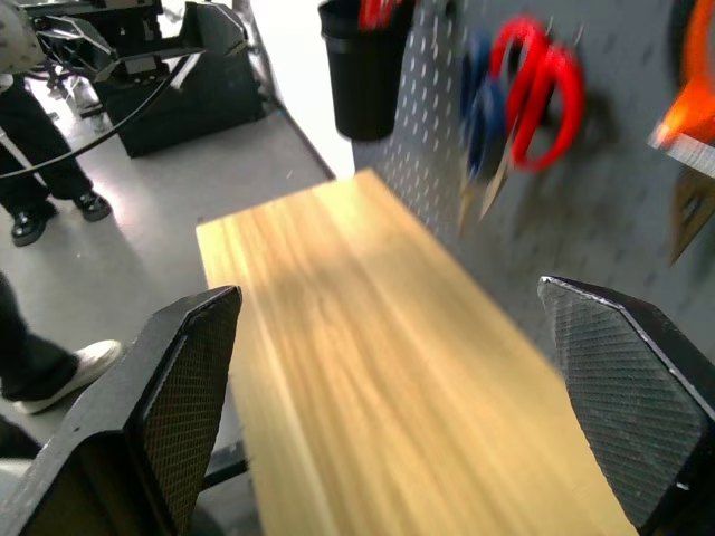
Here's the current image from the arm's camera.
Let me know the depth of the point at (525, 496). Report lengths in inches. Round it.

It's 13 in away.

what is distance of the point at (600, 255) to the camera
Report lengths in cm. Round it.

Its depth is about 30 cm.

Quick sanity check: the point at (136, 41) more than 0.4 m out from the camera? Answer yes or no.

no

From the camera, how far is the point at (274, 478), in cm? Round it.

Looks like 37 cm.

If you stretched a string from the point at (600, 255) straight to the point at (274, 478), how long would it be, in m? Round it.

It comes to 0.31 m.

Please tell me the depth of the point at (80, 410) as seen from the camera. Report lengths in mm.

60 mm, roughly.

